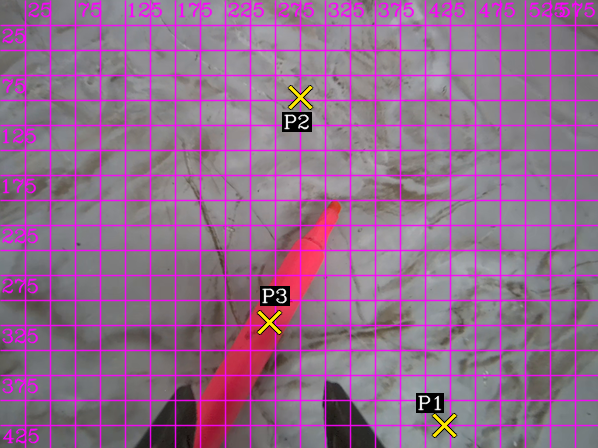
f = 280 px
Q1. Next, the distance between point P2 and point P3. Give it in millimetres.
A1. 115

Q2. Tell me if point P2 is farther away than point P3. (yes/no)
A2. Yes

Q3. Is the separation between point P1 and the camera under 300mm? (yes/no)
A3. Yes

